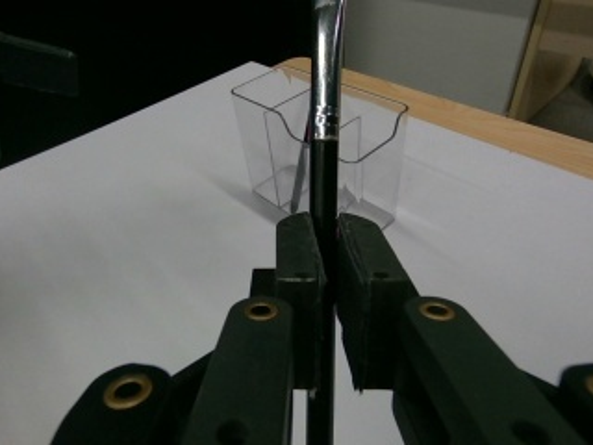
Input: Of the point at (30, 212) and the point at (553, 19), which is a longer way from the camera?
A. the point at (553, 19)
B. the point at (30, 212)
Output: A
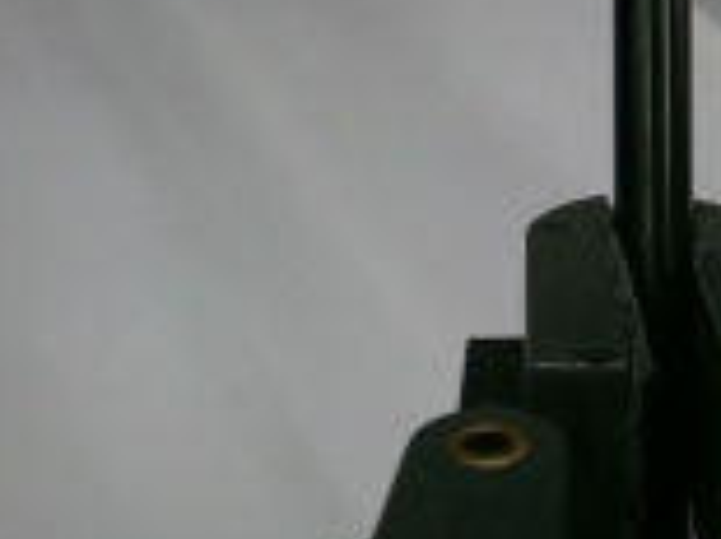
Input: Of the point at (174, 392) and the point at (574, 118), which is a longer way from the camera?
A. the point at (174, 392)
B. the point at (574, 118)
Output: B
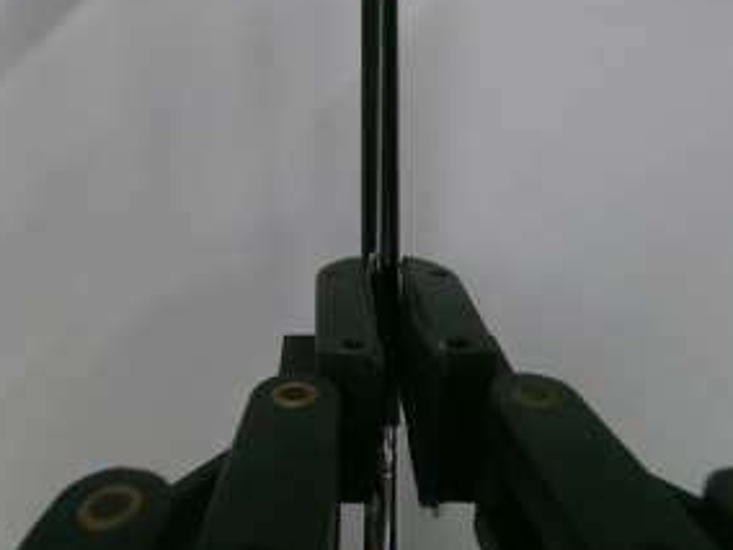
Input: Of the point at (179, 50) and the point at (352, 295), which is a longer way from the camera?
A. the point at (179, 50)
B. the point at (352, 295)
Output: A
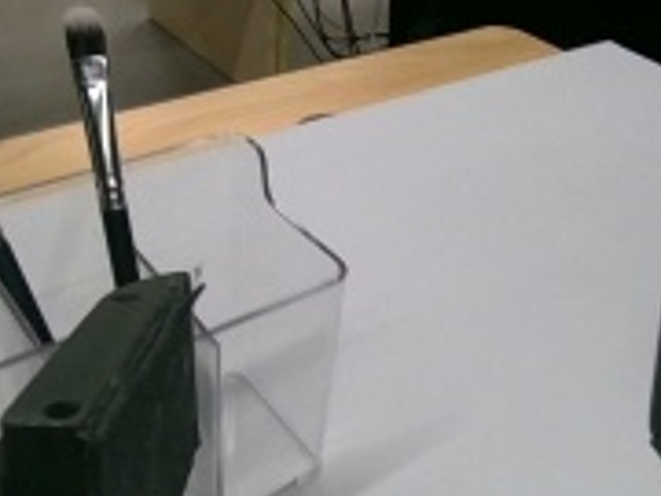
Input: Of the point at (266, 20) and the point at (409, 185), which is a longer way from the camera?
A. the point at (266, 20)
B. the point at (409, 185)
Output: A
